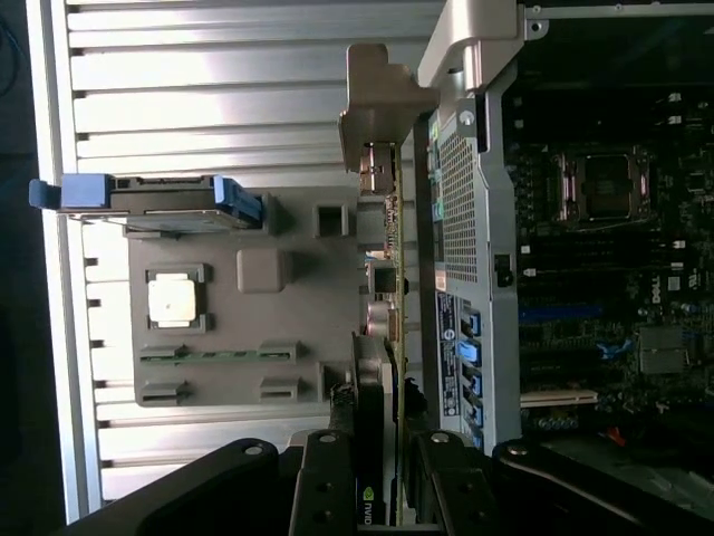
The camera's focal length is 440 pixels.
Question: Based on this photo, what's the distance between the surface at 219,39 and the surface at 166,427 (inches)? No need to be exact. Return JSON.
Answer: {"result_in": 15}

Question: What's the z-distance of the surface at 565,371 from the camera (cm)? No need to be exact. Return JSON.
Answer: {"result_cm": 42}

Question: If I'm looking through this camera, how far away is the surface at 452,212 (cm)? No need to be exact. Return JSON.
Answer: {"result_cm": 34}

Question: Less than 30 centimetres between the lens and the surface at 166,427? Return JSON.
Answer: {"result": false}

